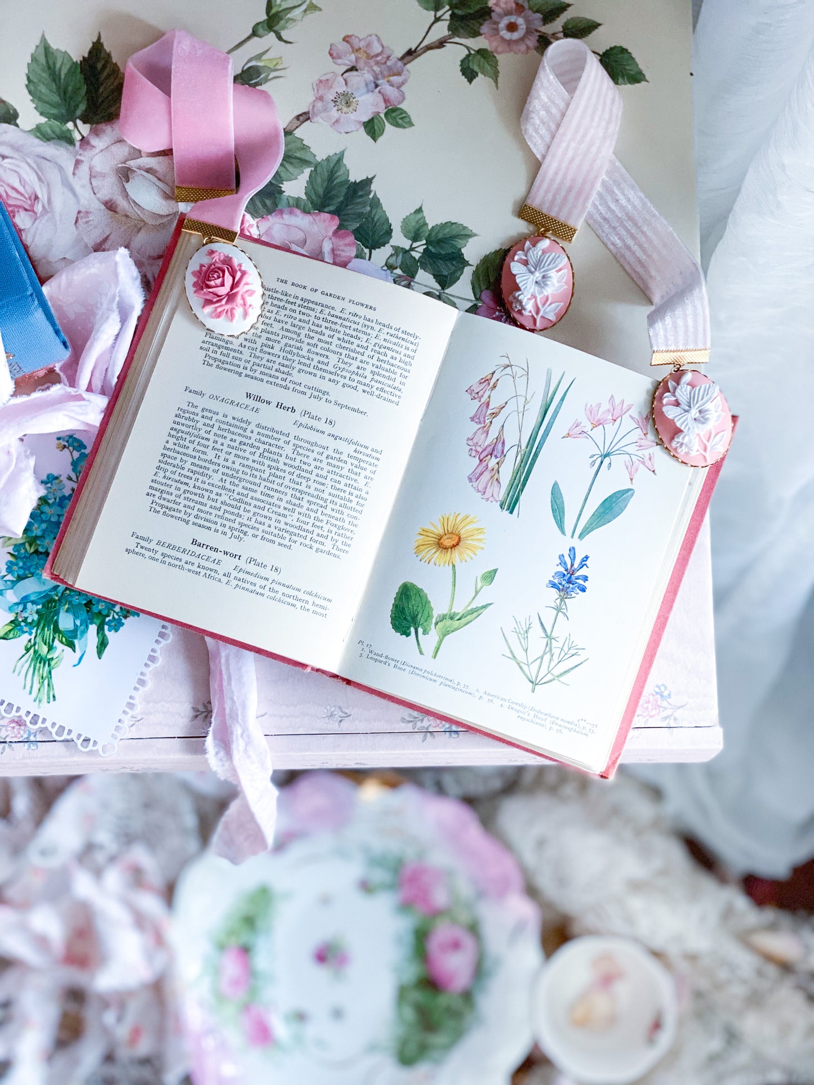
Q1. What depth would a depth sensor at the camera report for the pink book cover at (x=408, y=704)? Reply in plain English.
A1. The pink book cover at (x=408, y=704) appears at a camera distance of 518 millimeters.

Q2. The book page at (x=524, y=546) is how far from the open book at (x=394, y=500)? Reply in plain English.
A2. The actual distance between the open book at (x=394, y=500) and the book page at (x=524, y=546) is close to 58 millimeters.

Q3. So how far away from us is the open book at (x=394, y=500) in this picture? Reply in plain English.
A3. In camera coordinates, the open book at (x=394, y=500) has a depth of 509 millimeters.

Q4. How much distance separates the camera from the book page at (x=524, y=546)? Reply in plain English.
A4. Looking through the camera, the book page at (x=524, y=546) is about 512 millimeters away.

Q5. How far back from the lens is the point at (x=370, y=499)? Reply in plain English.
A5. Measured from the camera, the point at (x=370, y=499) is 505 millimeters away.

